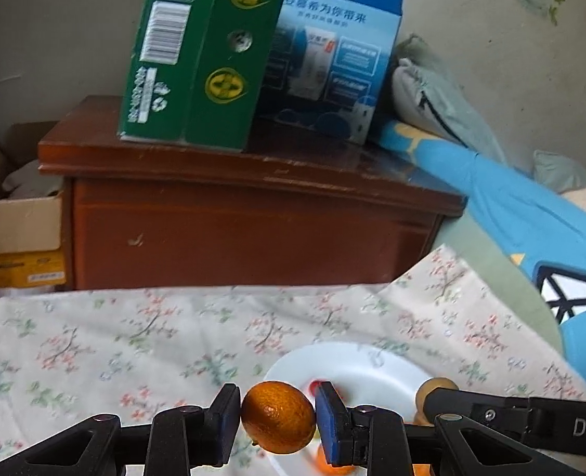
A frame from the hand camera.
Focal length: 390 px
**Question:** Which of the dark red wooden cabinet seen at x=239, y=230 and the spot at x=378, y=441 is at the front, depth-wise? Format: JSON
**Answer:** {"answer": "spot at x=378, y=441"}

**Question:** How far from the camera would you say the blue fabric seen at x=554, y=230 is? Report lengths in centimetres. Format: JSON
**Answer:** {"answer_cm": 36.0}

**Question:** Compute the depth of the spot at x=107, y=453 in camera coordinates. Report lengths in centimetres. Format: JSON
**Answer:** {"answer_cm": 7.2}

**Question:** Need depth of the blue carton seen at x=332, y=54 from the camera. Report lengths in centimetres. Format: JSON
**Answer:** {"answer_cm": 55.7}

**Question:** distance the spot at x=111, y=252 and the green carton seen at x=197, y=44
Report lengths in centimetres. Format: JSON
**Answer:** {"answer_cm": 20.9}

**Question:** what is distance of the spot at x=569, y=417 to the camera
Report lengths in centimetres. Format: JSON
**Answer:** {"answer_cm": 14.8}

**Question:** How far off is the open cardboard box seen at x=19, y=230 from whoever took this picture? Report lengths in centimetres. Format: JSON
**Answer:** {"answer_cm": 40.3}

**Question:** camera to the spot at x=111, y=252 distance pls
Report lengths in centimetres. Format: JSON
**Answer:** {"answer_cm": 34.9}

